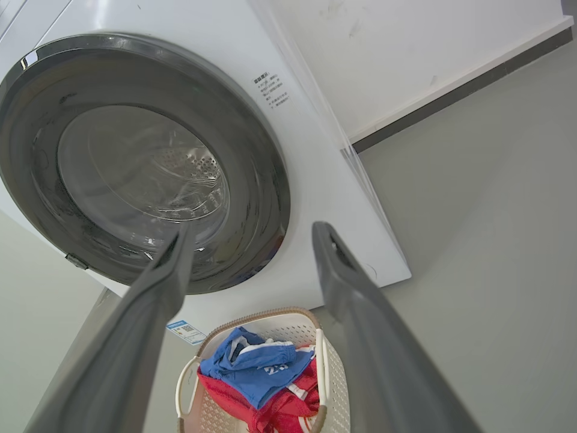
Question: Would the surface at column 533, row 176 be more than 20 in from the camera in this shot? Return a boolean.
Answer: True

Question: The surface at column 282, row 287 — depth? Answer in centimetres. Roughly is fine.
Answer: 65 cm, roughly.

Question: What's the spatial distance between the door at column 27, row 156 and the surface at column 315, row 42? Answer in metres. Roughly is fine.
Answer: Roughly 0.78 m.

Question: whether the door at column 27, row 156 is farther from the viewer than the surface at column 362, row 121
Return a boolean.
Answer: False

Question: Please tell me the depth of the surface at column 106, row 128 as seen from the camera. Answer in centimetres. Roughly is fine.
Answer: It's about 43 cm away.

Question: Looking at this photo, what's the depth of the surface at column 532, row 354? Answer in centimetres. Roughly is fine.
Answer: Approximately 48 cm.

